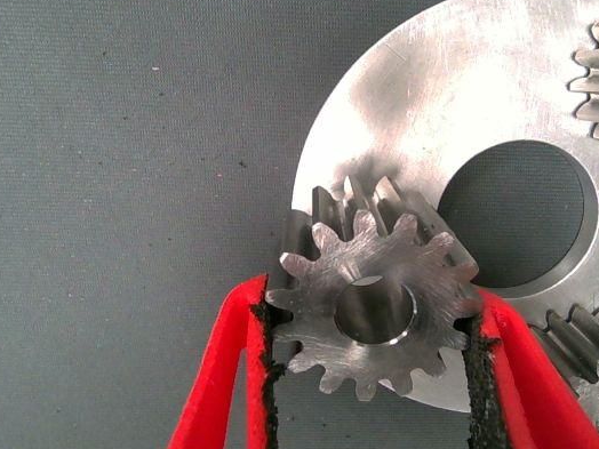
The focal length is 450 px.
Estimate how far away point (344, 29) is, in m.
0.125
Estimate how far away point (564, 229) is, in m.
0.139
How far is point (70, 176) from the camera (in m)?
0.134
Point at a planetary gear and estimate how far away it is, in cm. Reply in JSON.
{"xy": [376, 304], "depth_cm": 9.3}
